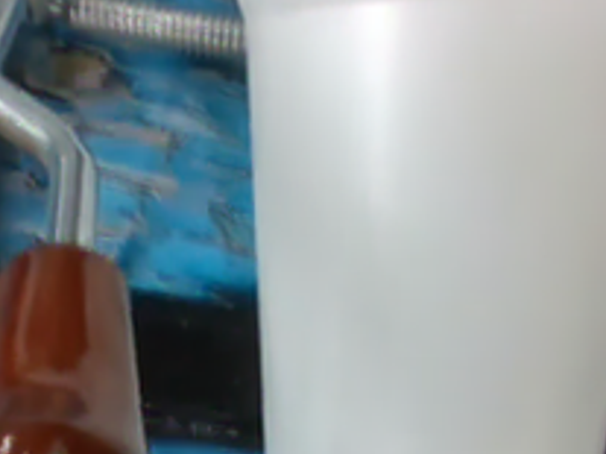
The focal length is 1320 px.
Question: Guess how far the spot at [563, 417] is from the lens.
Answer: 12.8 in.

Question: Depth comparison between the spot at [379, 200] and the spot at [112, 224]: which is farther?
Answer: The spot at [112, 224].

Question: At what distance from the camera does the spot at [361, 229] appear?
Answer: 12.7 in.

Question: Can you tell how far the spot at [203, 86] is from the camera?
Answer: 16.9 in.

Question: Estimate how far from the lens the spot at [27, 329] is.
Answer: 9.4 in.

Question: How far off is the spot at [165, 379] from whoever took this picture?
Answer: 16.5 in.

